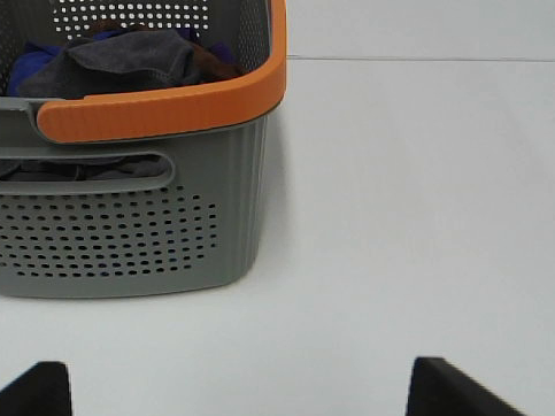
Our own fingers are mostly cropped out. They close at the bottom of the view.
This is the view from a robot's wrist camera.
Input: Which way must you shift to be aligned with the grey basket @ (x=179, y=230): left or right?
Output: left
Input: what's the forward distance to the grey basket from the fingertips along the tool axis
(in m)
Output: about 0.273 meters
